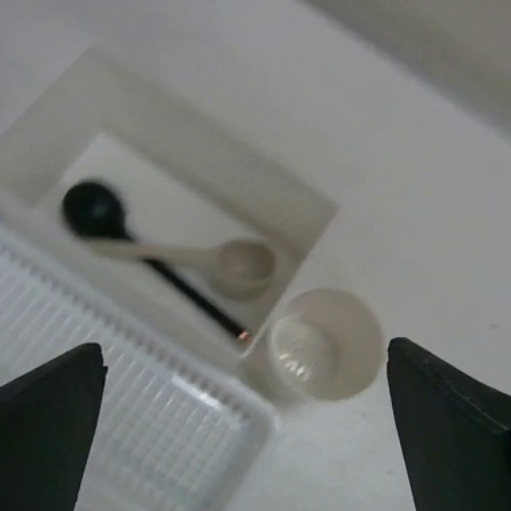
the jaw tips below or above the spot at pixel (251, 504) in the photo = above
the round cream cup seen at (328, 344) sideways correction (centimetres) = 5.7 right
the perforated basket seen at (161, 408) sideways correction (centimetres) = 6.8 left
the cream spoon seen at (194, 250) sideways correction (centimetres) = 4.8 left
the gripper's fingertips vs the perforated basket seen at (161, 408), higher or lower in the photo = higher
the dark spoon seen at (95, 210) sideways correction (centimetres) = 11.8 left
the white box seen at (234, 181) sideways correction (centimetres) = 1.5 left
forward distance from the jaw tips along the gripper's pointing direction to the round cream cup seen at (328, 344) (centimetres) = 15.0
